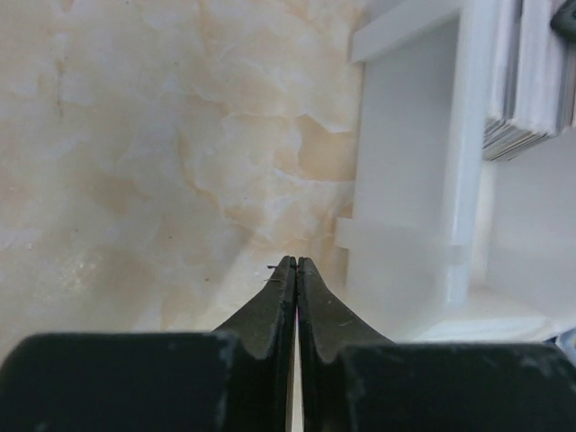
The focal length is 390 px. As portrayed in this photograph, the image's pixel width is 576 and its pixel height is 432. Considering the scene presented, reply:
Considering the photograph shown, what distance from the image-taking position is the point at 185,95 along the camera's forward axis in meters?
0.162

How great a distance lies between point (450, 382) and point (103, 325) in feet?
0.511

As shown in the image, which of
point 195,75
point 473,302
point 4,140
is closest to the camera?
point 4,140

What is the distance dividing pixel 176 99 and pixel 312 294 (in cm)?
10.4

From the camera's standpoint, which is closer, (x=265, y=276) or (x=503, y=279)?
(x=265, y=276)

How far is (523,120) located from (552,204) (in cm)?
9.8

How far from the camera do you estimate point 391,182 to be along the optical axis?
0.545 feet

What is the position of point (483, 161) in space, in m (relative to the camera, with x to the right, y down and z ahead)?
(0.119, -0.033, 0.232)

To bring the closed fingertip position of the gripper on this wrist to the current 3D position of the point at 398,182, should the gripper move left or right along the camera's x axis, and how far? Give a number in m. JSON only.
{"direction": "right", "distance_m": 0.043}

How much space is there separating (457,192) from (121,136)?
0.127 m

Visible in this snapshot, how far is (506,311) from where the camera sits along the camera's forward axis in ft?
0.646

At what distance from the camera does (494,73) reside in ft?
0.438

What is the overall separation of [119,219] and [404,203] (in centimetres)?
11.5

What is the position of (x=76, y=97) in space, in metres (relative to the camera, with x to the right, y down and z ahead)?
(-0.080, -0.045, 0.147)

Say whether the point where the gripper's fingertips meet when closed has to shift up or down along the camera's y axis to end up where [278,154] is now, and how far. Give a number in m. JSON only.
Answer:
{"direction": "up", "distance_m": 0.048}

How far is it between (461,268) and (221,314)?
0.102 metres

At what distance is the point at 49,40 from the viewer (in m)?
0.142

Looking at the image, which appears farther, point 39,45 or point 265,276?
point 265,276

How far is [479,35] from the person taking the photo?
0.402ft

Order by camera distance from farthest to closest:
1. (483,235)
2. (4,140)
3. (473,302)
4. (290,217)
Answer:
(483,235) > (473,302) > (290,217) > (4,140)

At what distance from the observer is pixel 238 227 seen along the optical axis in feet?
0.574

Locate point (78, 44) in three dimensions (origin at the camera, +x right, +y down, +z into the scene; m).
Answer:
(-0.079, -0.064, 0.146)

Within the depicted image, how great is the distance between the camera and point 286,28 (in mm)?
177

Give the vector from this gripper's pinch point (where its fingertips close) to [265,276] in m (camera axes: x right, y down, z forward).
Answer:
(-0.013, 0.009, 0.033)

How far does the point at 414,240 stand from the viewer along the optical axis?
0.149 m

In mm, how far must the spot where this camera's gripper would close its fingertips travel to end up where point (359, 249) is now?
47

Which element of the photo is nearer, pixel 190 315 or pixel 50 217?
pixel 50 217
